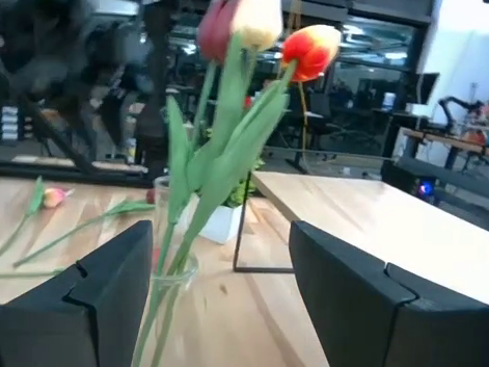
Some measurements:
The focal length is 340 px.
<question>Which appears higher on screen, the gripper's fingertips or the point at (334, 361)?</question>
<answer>the gripper's fingertips</answer>
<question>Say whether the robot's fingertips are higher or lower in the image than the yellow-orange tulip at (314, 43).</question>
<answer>lower</answer>
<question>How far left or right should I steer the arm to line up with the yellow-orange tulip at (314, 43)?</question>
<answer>right 61 mm</answer>
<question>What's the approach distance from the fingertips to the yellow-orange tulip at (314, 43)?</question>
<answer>130 mm</answer>
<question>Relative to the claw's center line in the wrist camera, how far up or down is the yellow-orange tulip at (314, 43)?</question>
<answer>up 62 mm</answer>
